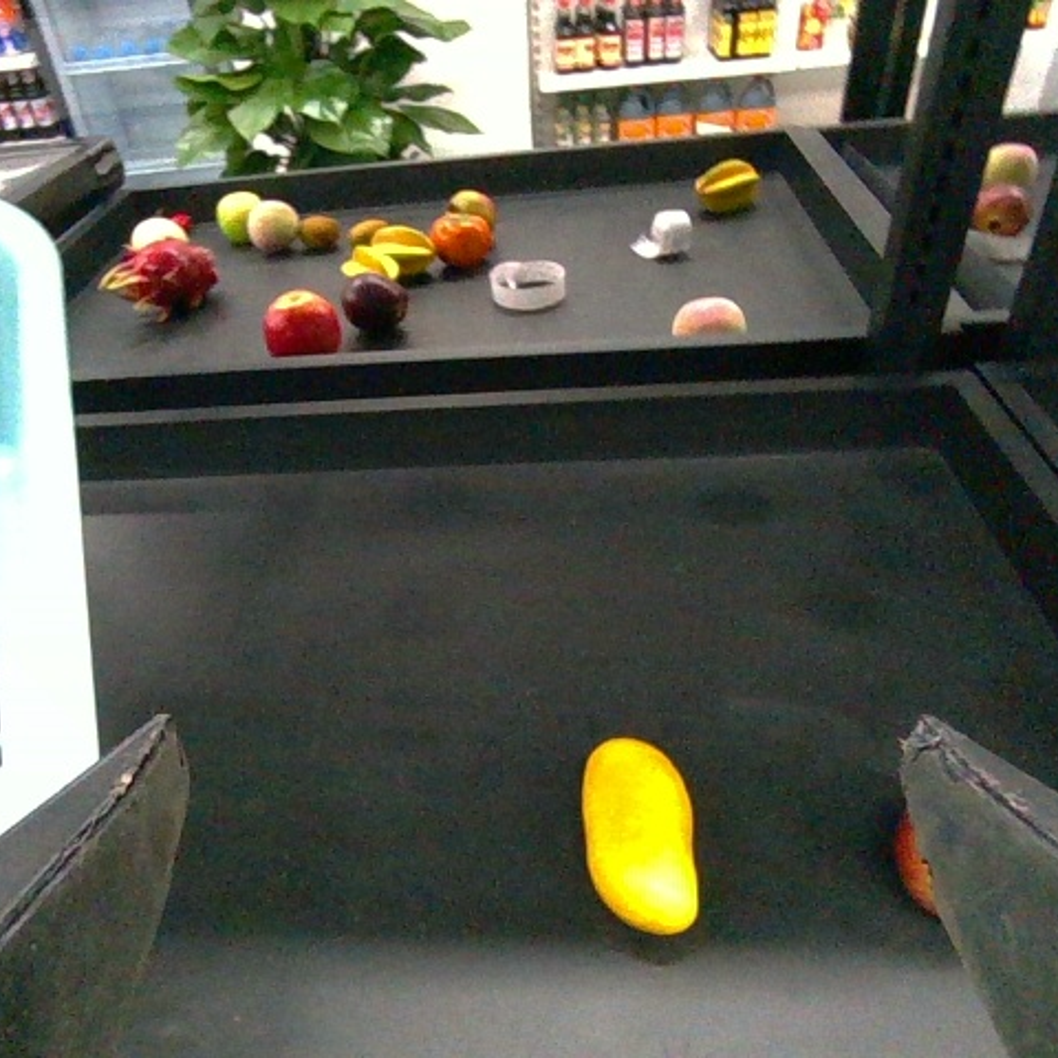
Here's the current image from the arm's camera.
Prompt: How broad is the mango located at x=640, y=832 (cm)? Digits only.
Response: 6.2

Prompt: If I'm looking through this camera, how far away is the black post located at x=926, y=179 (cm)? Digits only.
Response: 70.7

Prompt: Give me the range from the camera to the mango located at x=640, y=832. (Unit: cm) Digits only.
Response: 49.5

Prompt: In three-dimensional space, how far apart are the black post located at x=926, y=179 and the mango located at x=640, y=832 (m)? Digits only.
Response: 0.577

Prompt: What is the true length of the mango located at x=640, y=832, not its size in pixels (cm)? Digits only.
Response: 11.8

